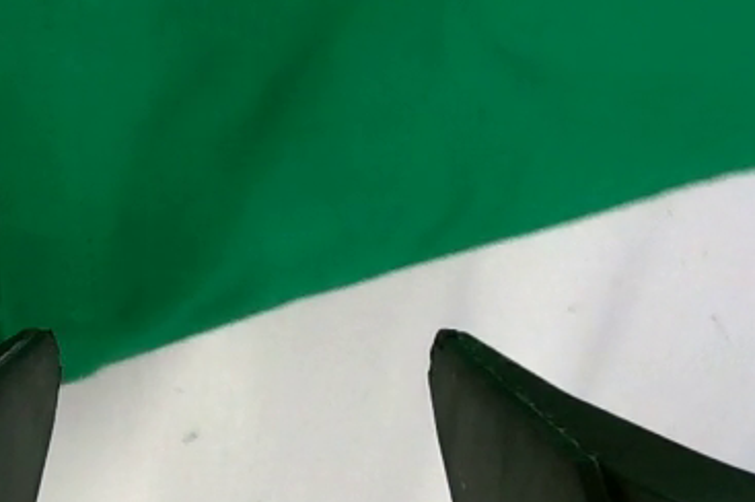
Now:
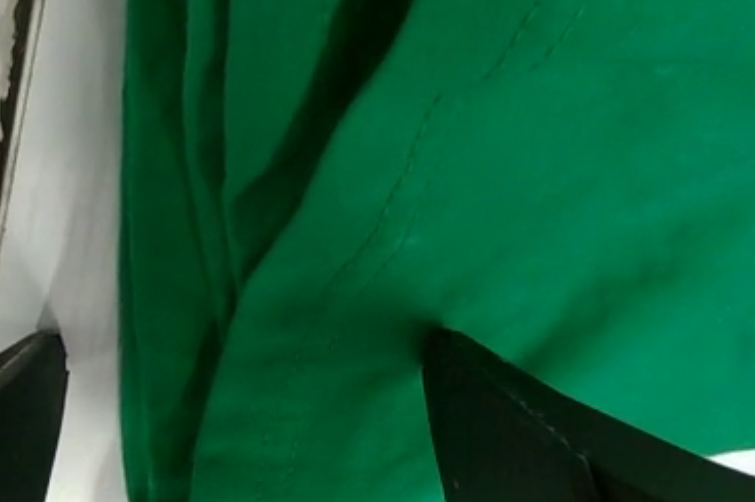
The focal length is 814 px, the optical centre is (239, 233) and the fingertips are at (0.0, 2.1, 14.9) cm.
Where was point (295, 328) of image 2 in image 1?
[37, 83]
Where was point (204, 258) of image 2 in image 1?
out of view
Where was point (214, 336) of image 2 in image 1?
out of view
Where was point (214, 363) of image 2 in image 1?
out of view
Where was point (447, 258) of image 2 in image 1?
out of view
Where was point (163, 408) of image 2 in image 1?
out of view
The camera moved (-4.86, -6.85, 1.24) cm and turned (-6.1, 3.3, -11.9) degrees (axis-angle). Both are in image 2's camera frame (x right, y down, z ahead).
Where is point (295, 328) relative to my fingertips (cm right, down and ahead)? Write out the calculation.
In image 1: (37, 83)
Lens distortion: small
Without the rotation = (37, 83) rotated by (6.1, -3.3, 11.9) degrees = (26, -57)
Disparity in y = -57 - 328 = -385 px
Pixels from centre = -57 - 233 = -290 px
Depth = (focal length × move down - pixels from centre × move ahead) / disparity = (814 × (-6.85) - (-290) × 1.24) / (-385) = (-5575.9 - (-359.6)) / (-385) = -5216.3 / (-385) = 13.5 cm
Right of the camera = (x - centre x) × depth / focal length = (295 - 239) × 13.5 / 814 = 0.9 cm
Down from the camera = (y - centre y) × depth / focal length = (328 - 233) × 13.5 / 814 = 1.6 cm
Offset = (right, down, depth) - fingertips = (0.9, 1.6, 13.5) - (0.0, 2.1, 14.9) = (0.9, -0.5, -1.4) cm
If I closed now, would that point be between the fingertips? maybe
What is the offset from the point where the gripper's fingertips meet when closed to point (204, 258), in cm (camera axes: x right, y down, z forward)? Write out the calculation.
In image 1: out of view, so can't triangulate
Depth by eye ≈ 13.4 cm
Right of the camera = (x - centre x) × depth / focal length = (204 - 239) × 13.4 / 814 = -0.6 cm
Down from the camera = (y - centre y) × depth / focal length = (258 - 233) × 13.4 / 814 = 0.4 cm
Offset = (right, down, depth) - fingertips = (-0.6, 0.4, 13.4) - (0.0, 2.1, 14.9) = (-0.6, -1.7, -1.5) cm
If I closed now, would that point be between the fingertips? no
